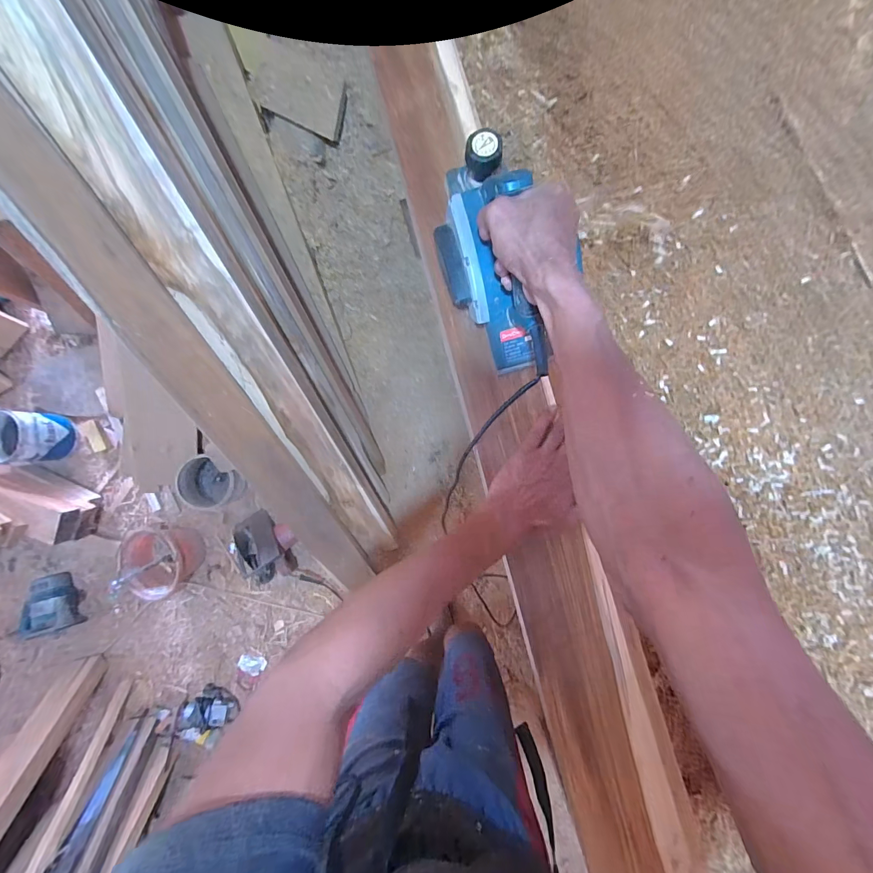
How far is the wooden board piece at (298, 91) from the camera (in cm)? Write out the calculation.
Opposite edges: (258, 64), (345, 110)
Actual size: about 21.3 cm
Size in pixels = sqrt((345 - 258)^2 + (110 - 64)^2) = 98 px
Focal length: about 380 px
Distance from the camera = focal length * actual size / size in pixels = 380 * 21.3 / 98 = 82.6 cm
